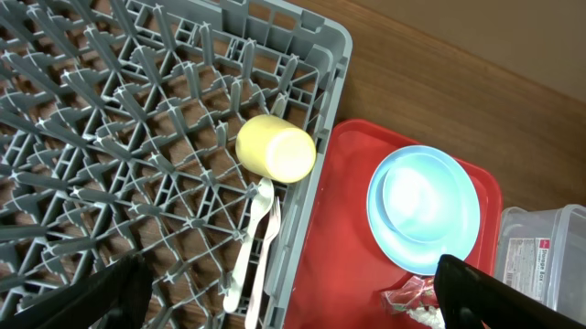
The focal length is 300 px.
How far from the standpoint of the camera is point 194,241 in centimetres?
36.7

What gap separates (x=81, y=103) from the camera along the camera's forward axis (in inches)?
14.27

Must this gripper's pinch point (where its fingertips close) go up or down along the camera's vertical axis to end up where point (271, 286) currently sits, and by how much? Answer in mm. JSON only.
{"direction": "down", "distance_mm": 98}

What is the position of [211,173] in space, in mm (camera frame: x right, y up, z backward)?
(-98, -10, -353)

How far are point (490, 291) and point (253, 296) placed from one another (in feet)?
1.059

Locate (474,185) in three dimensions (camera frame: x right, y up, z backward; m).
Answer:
(0.286, -0.032, -0.466)

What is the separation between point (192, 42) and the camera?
0.397 m

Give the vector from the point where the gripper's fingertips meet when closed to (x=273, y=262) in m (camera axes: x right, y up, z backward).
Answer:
(-0.023, -0.080, -0.249)

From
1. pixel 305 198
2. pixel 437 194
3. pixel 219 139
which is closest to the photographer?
pixel 305 198

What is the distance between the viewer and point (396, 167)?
43.8 centimetres

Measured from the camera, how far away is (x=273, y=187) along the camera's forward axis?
0.365 meters

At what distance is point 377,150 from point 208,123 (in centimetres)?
24.8

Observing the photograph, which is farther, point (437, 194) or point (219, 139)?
point (437, 194)

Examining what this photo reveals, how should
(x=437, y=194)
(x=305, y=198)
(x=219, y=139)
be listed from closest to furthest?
1. (x=305, y=198)
2. (x=219, y=139)
3. (x=437, y=194)

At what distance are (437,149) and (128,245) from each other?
43.1 cm

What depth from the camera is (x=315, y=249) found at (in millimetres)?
410

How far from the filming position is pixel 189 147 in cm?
37.4

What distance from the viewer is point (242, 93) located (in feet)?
1.343

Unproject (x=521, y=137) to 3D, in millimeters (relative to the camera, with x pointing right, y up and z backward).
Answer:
(375, 45, -484)

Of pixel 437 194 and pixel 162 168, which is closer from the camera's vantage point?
pixel 162 168

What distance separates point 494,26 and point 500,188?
0.816 feet

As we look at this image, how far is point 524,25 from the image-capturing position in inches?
16.78

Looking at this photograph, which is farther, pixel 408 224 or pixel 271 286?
pixel 408 224

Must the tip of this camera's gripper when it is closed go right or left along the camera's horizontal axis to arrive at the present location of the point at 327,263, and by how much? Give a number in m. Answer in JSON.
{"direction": "right", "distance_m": 0.047}

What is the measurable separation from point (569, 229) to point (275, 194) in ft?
1.257

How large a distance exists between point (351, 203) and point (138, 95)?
1.054 feet

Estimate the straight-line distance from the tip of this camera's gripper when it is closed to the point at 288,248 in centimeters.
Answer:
21.7
